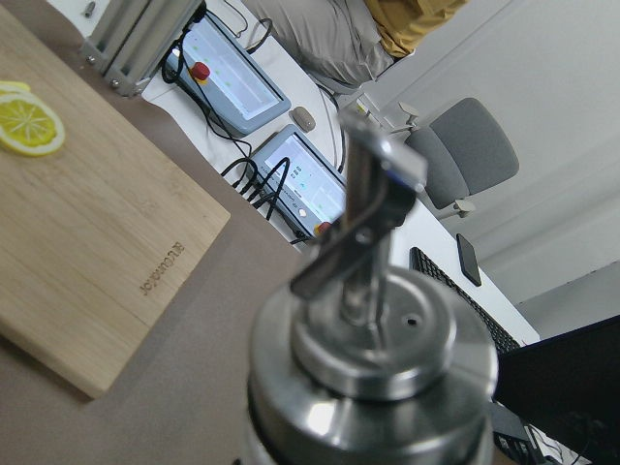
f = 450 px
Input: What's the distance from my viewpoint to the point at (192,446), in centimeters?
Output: Around 35.7 centimeters
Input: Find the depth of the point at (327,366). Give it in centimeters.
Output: Around 15.7 centimeters
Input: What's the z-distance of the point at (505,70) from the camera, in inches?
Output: Around 82.8 inches
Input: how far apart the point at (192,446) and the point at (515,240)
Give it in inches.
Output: Around 86.8 inches
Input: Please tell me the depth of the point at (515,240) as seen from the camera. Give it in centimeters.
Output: Around 225.0 centimeters
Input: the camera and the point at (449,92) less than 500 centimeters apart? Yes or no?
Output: Yes
